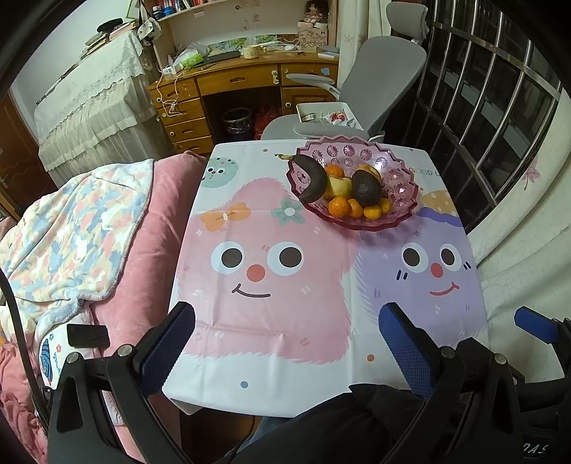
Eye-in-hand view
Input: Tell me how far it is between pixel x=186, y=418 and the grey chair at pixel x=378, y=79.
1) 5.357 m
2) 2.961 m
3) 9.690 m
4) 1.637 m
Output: 4) 1.637 m
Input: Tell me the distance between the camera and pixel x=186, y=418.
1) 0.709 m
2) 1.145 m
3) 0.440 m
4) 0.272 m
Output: 1) 0.709 m
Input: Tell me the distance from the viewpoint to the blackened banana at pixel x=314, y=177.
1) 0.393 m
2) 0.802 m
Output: 1) 0.393 m
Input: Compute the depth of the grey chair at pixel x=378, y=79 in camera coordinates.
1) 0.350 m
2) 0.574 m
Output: 2) 0.574 m
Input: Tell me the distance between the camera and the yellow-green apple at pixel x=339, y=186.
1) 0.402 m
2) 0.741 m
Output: 1) 0.402 m
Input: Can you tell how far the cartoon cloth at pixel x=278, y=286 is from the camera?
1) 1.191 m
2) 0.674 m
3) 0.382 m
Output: 3) 0.382 m
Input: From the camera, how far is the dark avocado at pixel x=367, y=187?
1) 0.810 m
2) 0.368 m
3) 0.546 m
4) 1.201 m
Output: 2) 0.368 m
